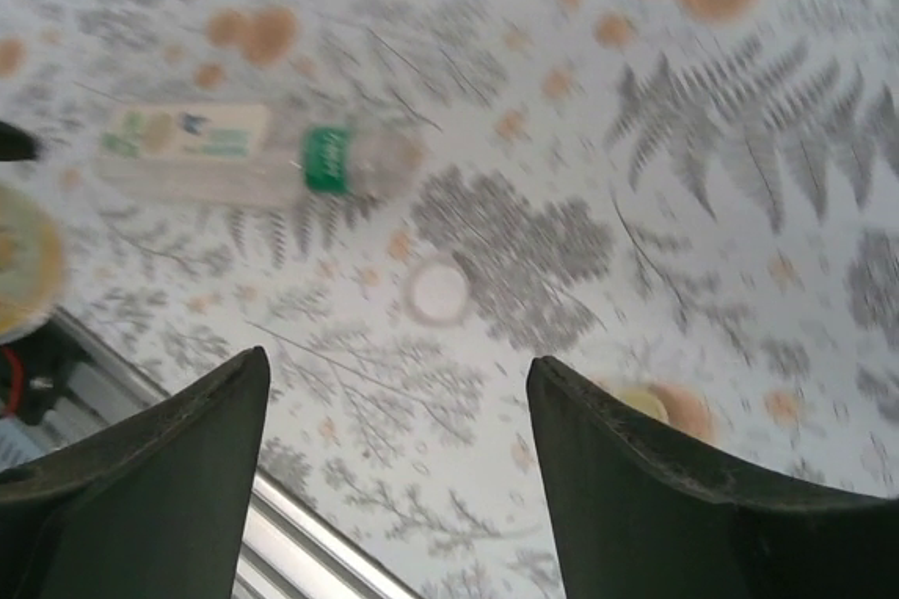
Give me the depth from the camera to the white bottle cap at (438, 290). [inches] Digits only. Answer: 14.3
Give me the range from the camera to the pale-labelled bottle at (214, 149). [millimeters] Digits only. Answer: 366
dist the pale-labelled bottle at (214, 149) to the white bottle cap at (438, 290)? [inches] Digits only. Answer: 6.2
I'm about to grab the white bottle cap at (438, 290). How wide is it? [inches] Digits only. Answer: 1.6
